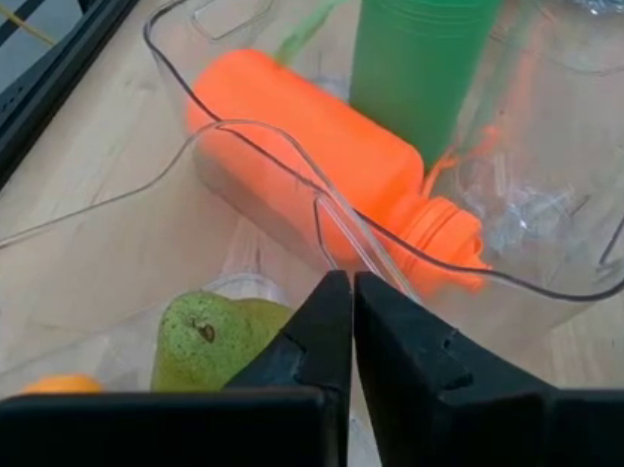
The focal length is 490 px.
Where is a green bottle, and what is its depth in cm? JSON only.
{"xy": [429, 9], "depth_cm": 23.6}
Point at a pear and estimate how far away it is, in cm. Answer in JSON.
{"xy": [217, 330], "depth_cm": 16.3}
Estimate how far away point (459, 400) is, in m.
0.055
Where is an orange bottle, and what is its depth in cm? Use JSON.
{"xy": [250, 88], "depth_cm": 28.0}
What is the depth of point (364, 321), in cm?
8.9
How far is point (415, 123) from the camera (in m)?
0.285
